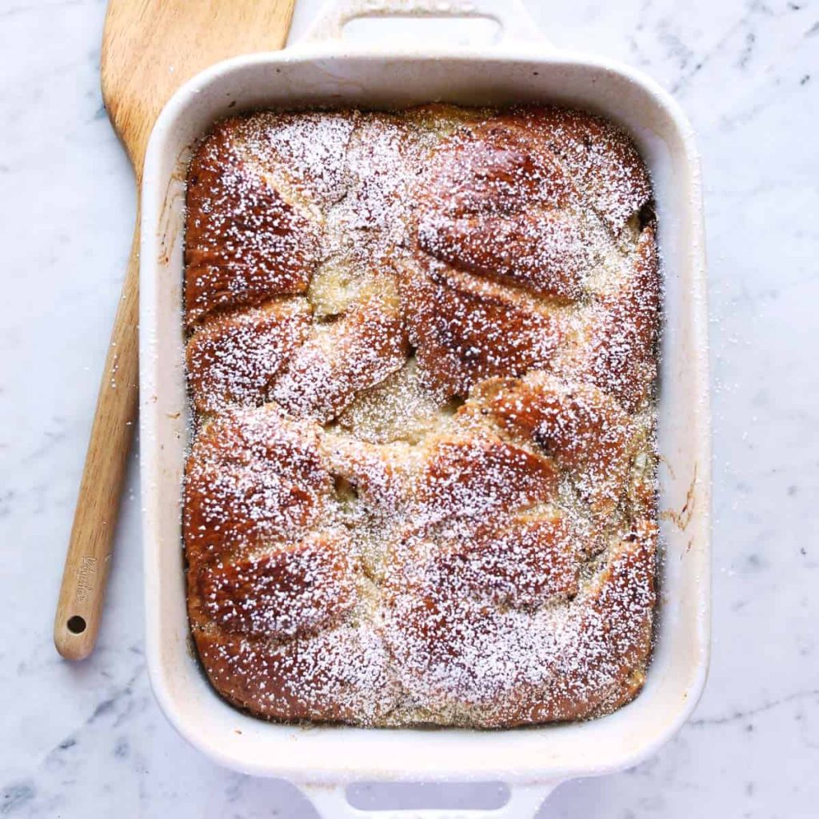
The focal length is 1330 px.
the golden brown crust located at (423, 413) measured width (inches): 7
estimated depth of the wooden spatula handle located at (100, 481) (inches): 24
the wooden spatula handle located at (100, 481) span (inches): 8
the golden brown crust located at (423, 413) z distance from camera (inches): 22
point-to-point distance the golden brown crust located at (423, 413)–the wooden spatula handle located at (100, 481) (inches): 6
